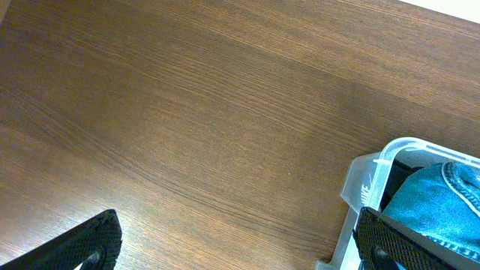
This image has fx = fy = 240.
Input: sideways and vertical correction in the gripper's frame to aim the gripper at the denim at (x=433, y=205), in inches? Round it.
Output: 8 in to the right / 4 in down
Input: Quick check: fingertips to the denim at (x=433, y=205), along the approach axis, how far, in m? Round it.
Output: 0.12 m
